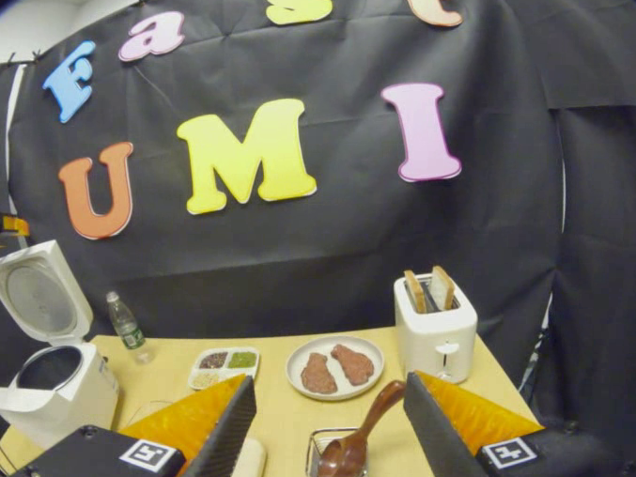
the camera and the spot at pixel (142, 277) more than 40 centimetres apart? yes
How distant is the spot at pixel (94, 163) from the spot at pixel (142, 277)? about 42.3 centimetres
i need the depth for the spot at pixel (94, 163) about 69.2 centimetres
